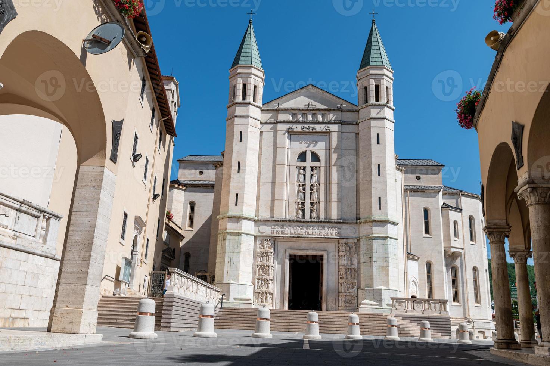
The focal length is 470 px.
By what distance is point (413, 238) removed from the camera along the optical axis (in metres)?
43.2

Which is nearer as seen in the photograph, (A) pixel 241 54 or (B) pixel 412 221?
(A) pixel 241 54

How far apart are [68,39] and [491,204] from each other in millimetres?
11589

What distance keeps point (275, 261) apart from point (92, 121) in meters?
22.4

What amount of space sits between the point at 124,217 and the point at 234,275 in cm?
992

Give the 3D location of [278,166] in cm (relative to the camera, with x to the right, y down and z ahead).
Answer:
(27, -116, 3359)

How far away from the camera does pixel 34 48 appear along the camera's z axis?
32.2 ft

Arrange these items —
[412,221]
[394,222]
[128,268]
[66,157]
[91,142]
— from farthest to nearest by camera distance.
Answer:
[412,221] > [394,222] > [128,268] > [66,157] > [91,142]

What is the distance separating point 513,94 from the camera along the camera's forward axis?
10406mm

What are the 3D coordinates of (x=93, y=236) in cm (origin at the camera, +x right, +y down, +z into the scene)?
(-409, 120, 1055)

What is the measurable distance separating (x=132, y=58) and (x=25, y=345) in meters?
8.59

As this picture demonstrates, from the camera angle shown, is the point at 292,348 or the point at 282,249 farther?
the point at 282,249

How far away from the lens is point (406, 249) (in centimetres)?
4250

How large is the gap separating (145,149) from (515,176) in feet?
63.4

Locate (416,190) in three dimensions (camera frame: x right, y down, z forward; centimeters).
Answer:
(1335, 72, 4438)

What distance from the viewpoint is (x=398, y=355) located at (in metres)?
11.1

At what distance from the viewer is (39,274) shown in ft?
46.7

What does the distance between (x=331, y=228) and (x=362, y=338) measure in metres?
12.9

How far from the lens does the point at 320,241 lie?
3219 cm

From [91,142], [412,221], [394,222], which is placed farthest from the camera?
[412,221]

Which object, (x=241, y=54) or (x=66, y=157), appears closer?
(x=66, y=157)

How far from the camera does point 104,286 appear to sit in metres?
20.7

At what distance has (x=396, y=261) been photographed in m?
30.8
